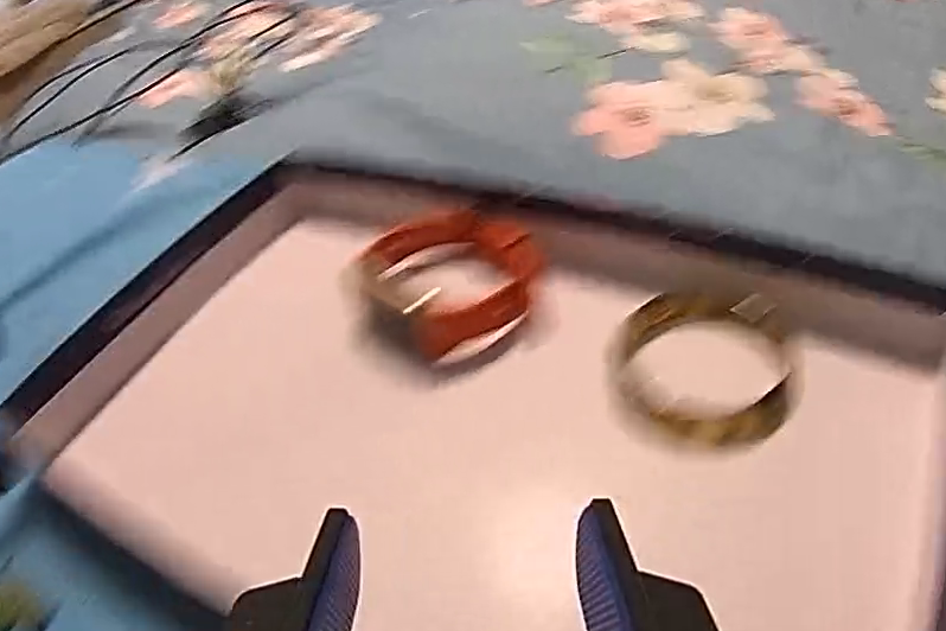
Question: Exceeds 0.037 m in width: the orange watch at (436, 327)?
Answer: Yes

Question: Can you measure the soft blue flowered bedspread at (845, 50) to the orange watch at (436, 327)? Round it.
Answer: About 64 cm apart.

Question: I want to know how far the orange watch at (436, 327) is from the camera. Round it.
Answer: About 25 cm.

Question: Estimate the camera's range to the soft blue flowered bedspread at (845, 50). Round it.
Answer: About 64 cm from the camera.

